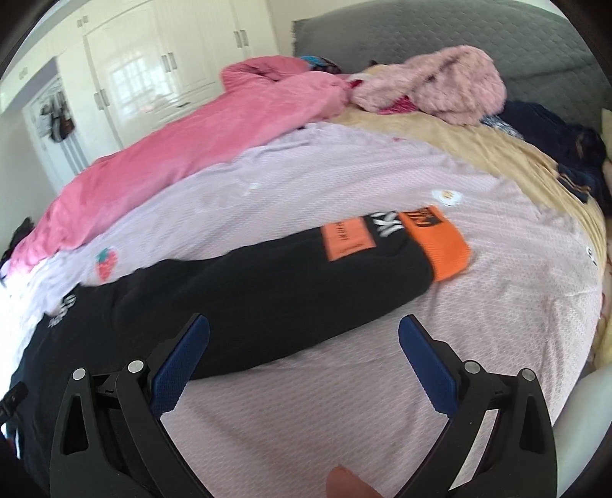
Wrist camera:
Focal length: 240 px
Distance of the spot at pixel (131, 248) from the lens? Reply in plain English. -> The spot at pixel (131, 248) sits about 0.296 m away.
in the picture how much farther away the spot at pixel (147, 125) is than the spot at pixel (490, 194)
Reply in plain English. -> The spot at pixel (147, 125) is 1.559 m farther back.
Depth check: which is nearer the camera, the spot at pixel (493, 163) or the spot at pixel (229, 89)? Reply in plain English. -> The spot at pixel (493, 163) is nearer.
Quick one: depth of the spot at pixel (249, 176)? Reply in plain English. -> I'd say 0.366 m.
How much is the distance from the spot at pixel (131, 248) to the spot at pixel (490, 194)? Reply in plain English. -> I'd say 0.520 m.
